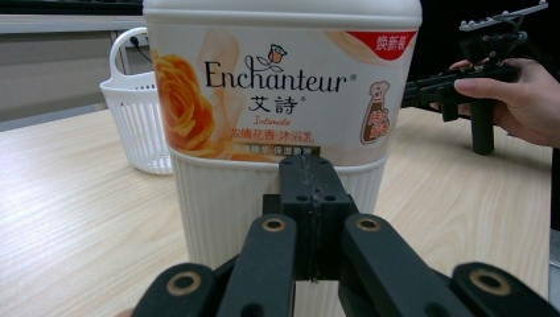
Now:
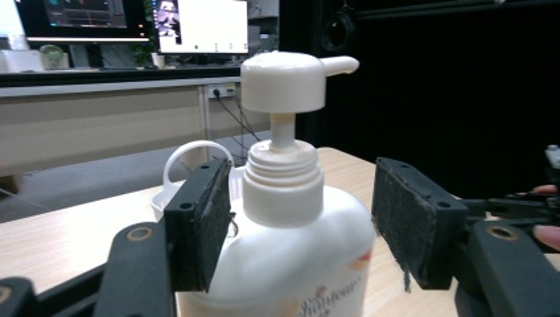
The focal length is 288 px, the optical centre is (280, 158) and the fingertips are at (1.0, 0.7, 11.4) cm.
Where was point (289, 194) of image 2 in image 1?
out of view
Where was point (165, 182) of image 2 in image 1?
[114, 74]
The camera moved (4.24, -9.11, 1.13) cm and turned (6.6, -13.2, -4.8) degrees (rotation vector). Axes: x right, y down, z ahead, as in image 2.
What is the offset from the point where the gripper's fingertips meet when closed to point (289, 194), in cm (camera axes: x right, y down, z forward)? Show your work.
Match in image 1: out of view, so can't triangulate
Depth ≈ 11.4 cm
Right of the camera = (x − centre x) × depth ÷ focal length = (289 − 280) × 11.4 ÷ 288 = 0.4 cm
Down from the camera = (y − centre y) × depth ÷ focal length = (194 − 158) × 11.4 ÷ 288 = 1.4 cm
From the fingertips = (right, down, depth) − fingertips = (0.4, 1.4, 11.4) − (1.0, 0.7, 11.4) = (-0.6, 0.7, 0.0) cm
Would the fingertips close on that exact spot? yes
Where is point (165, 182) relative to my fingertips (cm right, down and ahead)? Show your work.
Match in image 1: (114, 74)
Lens distortion: small
With the camera's turn undone = (114, 74) rotated by (-6.6, 13.2, 4.8) degrees = (201, 106)
Disparity in y = 106 − 182 = -76 px
Pixels from centre = 106 − 158 = -52 px
Depth = (focal length × move down − pixels from centre × move ahead) ÷ disparity = (288 × (-9.11) − (-52) × 1.13) ÷ (-76) = (-2623.68 − (-58.76)) ÷ (-76) = -2564.92 ÷ (-76) = 33.7 cm
Right of the camera = (x − centre x) × depth ÷ focal length = (165 − 280) × 33.7 ÷ 288 = -13.5 cm
Down from the camera = (y − centre y) × depth ÷ focal length = (182 − 158) × 33.7 ÷ 288 = 2.8 cm
From the fingertips = (right, down, depth) − fingertips = (-13.5, 2.8, 33.7) − (1.0, 0.7, 11.4) = (-14.5, 2.1, 22.3) cm
Would the fingertips close on that exact spot? no
